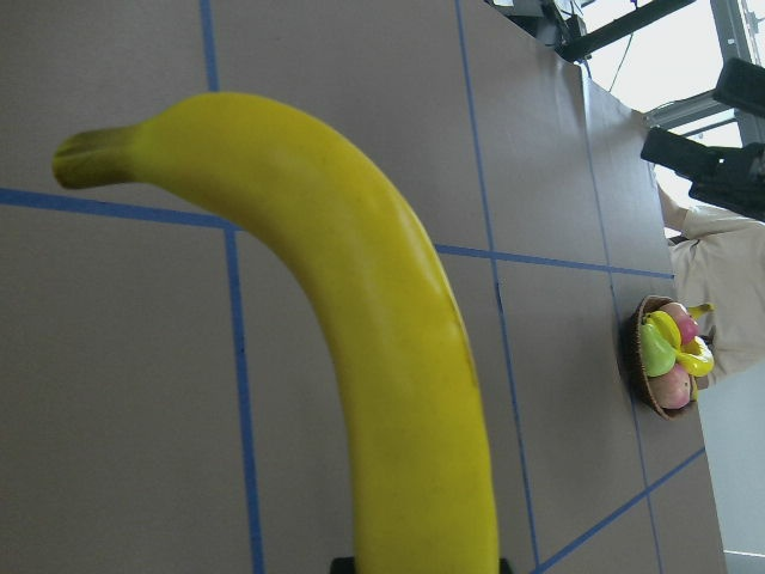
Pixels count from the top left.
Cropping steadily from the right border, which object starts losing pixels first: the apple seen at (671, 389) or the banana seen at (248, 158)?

the apple

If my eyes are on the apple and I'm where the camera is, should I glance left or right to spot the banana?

left

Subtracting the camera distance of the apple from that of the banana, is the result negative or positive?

negative

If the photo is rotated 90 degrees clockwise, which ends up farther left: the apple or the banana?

the apple

